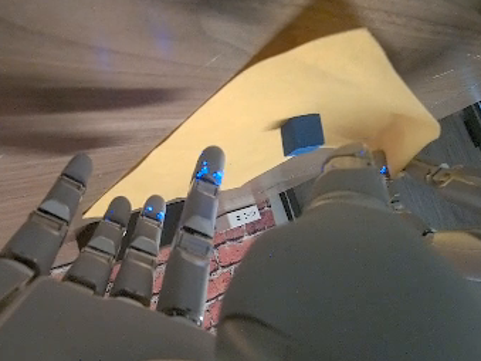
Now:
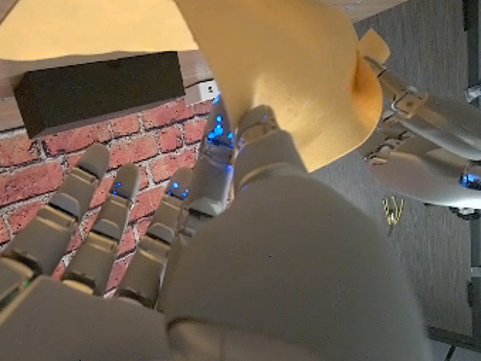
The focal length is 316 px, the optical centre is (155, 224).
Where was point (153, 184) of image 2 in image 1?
hidden
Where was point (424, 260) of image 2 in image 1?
out of view
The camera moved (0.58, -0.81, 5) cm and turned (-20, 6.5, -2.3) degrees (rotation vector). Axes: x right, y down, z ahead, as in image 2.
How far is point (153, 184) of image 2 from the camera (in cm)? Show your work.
Match in image 1: hidden, so can't triangulate
Depth by eye ~ 88.8 cm
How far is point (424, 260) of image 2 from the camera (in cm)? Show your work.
Match in image 1: out of view, so can't triangulate
Depth by eye ~ 172.2 cm
